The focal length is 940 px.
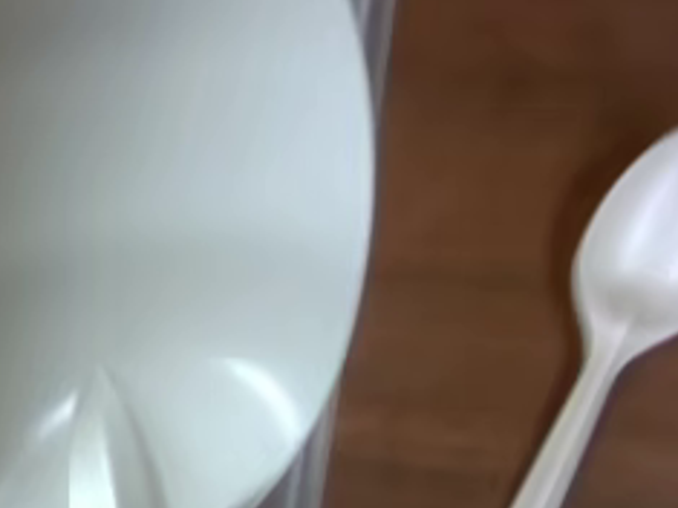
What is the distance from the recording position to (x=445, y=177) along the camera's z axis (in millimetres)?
294

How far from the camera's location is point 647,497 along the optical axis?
11.00 inches

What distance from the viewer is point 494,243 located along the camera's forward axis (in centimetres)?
29.0

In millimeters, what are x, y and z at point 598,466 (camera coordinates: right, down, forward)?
(70, 59, 281)

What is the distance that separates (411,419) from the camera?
0.927ft

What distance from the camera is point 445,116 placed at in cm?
29.6

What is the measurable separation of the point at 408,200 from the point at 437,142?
1.9 centimetres

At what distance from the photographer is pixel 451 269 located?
0.29m

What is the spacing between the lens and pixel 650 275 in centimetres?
27.7

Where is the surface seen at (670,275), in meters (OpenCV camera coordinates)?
(0.085, 0.007, 0.276)

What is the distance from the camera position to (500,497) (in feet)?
0.92

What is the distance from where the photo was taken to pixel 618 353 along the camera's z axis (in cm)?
27.9

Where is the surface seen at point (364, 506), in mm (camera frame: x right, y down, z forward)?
(7, 74, 278)
